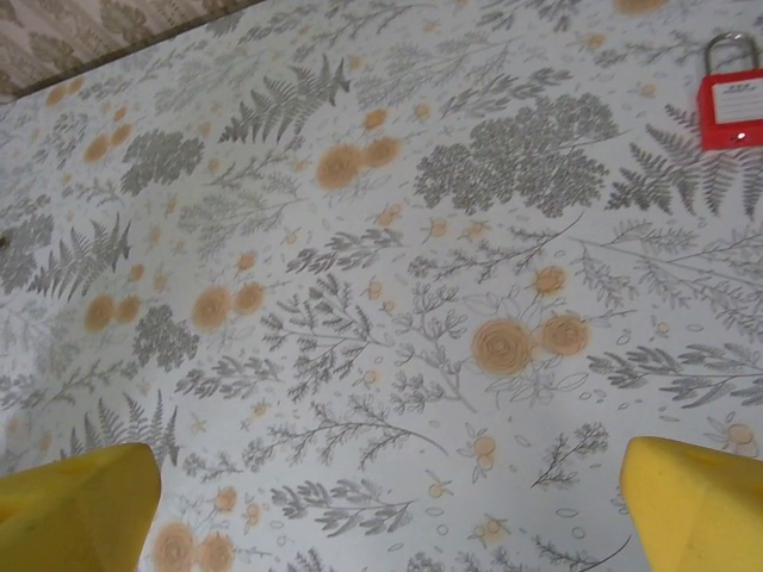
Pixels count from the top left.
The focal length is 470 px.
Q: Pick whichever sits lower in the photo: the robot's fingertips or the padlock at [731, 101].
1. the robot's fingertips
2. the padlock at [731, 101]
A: 1
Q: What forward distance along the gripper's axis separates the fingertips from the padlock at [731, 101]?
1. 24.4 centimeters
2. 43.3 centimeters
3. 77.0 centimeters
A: 1
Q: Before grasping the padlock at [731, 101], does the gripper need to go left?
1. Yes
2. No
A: 2
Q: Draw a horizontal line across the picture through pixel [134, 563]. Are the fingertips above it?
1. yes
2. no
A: 1
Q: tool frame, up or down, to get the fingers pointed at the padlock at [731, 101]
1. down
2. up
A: 2
